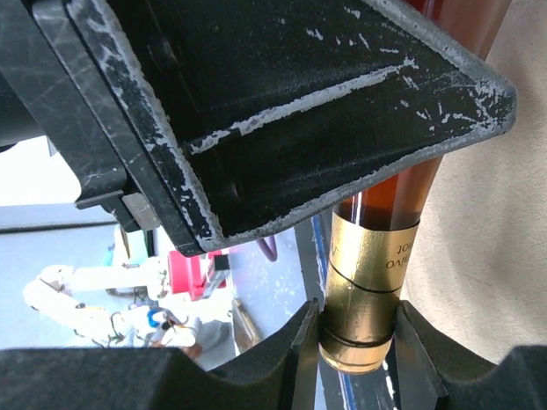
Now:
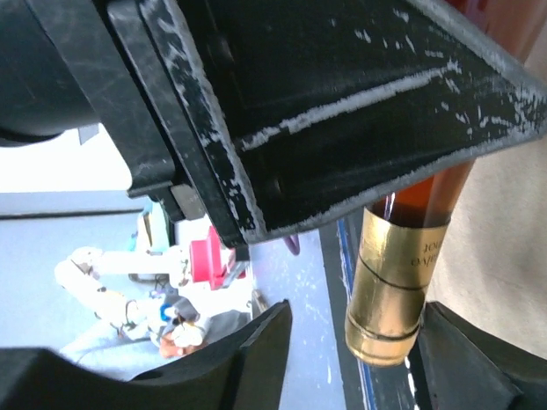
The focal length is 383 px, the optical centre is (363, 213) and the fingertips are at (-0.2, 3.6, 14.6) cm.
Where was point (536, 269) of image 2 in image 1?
[504, 265]
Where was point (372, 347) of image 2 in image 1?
[348, 356]
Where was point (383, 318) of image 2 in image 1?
[360, 325]
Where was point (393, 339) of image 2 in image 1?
[370, 344]
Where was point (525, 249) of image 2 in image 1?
[492, 246]
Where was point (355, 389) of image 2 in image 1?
[336, 394]
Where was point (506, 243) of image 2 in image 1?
[474, 241]
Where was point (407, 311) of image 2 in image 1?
[382, 315]
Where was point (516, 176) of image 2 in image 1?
[481, 174]
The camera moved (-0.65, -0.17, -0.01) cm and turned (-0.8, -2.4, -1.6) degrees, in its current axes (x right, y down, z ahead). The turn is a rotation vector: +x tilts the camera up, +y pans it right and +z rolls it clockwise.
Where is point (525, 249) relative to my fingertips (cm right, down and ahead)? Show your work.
Same point in image 1: (492, 246)
Lens distortion: small
Corrected for the turn = (492, 246) rotated by (0.8, 2.4, 1.6) degrees = (509, 245)
Parallax in x = 509 - 525 = -16 px
Pixels from centre = 509 - 363 = 146 px
Depth = (focal length * move right - pixels from centre * move ahead) / parallax = (383 * (-0.65) - 146 * (-0.01)) / (-16) = (-248.95 - (-1.46)) / (-16) = -247.49 / (-16) = 15.5 cm
Right of the camera = (x - centre x) * depth / focal length = (525 - 363) * 15.5 / 383 = 6.6 cm
Down from the camera = (y - centre y) * depth / focal length = (249 - 213) * 15.5 / 383 = 1.5 cm
From the fingertips = (right, down, depth) - fingertips = (6.6, 1.5, 15.5) - (-0.2, 3.6, 14.6) = (6.8, -2.1, 0.9) cm
Between the fingers? no
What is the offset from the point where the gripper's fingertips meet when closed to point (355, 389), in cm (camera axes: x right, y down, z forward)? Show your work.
Same point in image 1: (336, 394)
Lens distortion: small
Corrected for the turn = (336, 394) rotated by (0.8, 2.4, 1.6) degrees = (347, 386)
Parallax in x = 347 - 355 = -8 px, too small to triangulate
Depth ~ 30.2 cm
Right of the camera = (x - centre x) * depth / focal length = (355 - 363) * 30.2 / 383 = -0.6 cm
Down from the camera = (y - centre y) * depth / focal length = (389 - 213) * 30.2 / 383 = 13.9 cm
From the fingertips = (right, down, depth) - fingertips = (-0.6, 13.9, 30.2) - (-0.2, 3.6, 14.6) = (-0.4, 10.3, 15.6) cm
Between the fingers? no
